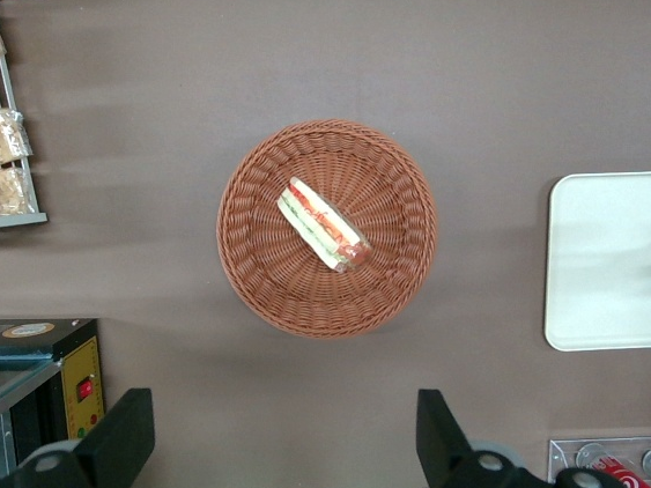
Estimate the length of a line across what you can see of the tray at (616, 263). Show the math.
Actual size ~ 25.2 cm
Opposite edges: (616, 174), (616, 347)
Size in pixels = 347 - 174 = 173 px
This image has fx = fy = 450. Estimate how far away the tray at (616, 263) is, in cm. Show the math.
Depth = focal length * actual size / size in pixels = 450 * 25.2 / 173 = 65.5 cm
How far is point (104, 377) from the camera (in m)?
0.649
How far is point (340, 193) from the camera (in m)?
0.605
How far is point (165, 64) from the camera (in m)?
0.583
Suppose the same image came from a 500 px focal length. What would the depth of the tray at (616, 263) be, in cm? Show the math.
Depth = focal length * actual size / size in pixels = 500 * 25.2 / 173 = 72.8 cm
